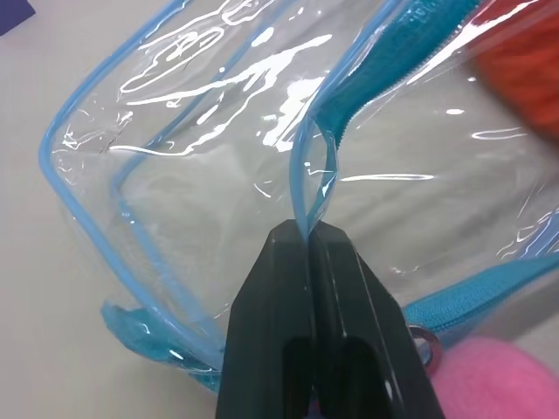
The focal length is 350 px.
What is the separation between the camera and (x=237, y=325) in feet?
0.203

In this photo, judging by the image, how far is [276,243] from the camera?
77mm

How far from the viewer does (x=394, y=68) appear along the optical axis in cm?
7.4

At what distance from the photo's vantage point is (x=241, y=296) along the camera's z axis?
67mm

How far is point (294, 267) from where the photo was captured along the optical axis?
0.228ft

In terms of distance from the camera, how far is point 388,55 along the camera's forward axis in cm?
7.4
